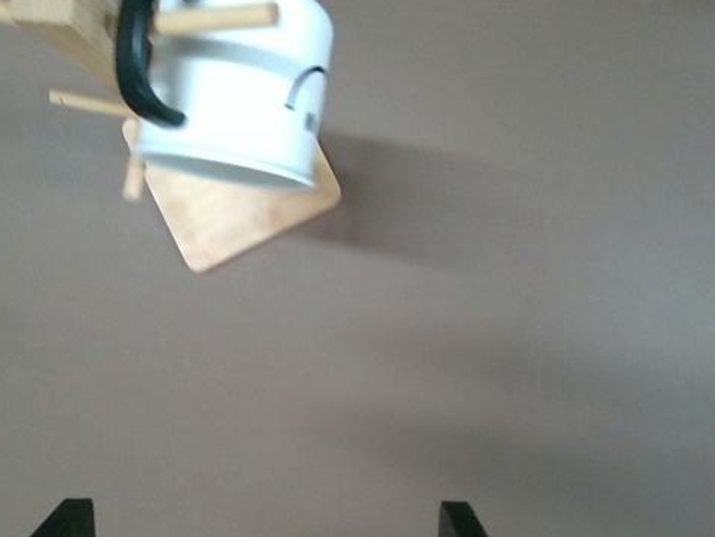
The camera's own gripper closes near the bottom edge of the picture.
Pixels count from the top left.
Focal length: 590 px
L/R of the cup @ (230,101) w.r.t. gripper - Left.
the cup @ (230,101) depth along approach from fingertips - 0.106 meters.
